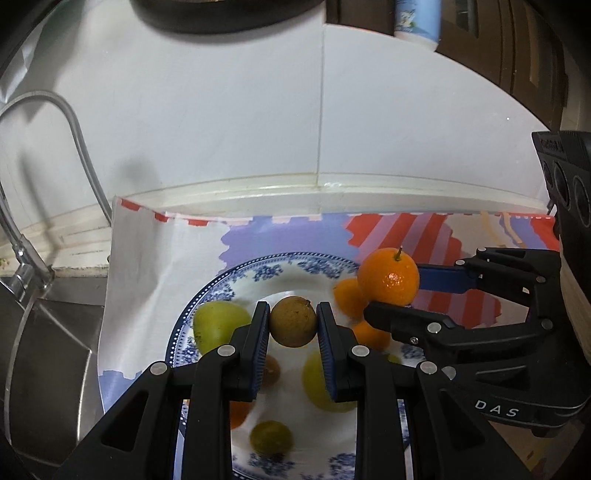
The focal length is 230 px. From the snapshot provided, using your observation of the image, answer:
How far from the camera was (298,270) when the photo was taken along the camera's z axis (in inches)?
8.82

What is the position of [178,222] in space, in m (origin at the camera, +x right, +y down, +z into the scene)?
(-0.140, -0.035, 0.251)

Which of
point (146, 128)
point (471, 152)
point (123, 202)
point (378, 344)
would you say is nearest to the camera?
point (378, 344)

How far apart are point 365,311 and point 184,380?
10.3cm

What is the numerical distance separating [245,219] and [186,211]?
0.259 feet

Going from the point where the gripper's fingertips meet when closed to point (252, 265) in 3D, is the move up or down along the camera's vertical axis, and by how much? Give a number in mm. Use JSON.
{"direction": "up", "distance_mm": 20}

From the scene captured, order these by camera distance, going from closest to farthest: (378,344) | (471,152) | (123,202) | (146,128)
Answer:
(378,344) → (123,202) → (146,128) → (471,152)

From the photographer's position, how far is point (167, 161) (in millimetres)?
229

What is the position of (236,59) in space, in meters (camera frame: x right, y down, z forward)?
(-0.056, -0.191, 0.161)

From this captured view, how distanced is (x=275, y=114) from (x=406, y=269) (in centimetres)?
19.9

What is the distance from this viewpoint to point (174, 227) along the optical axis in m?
0.25

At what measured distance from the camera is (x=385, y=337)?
0.16 metres

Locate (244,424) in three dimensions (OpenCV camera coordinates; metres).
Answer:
(-0.034, 0.124, 0.124)

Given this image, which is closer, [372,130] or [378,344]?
[378,344]

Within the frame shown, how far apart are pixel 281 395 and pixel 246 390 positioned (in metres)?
0.10

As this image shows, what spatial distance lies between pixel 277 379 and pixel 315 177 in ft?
0.74

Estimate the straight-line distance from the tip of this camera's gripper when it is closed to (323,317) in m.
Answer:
0.03

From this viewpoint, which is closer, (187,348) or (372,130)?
(187,348)

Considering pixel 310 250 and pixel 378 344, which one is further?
pixel 310 250

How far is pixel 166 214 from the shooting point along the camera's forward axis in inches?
9.56

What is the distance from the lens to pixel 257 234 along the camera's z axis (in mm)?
270

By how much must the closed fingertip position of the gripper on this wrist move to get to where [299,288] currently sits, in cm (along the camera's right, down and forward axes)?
(0.7, 0.1, 8.3)

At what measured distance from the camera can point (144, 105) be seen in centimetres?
17.4

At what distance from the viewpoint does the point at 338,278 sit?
217mm

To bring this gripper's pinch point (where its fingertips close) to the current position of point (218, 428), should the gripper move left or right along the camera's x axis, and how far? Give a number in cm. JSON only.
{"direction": "left", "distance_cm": 1.8}

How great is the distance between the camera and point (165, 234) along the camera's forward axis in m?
0.24

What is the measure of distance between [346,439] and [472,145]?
396 mm
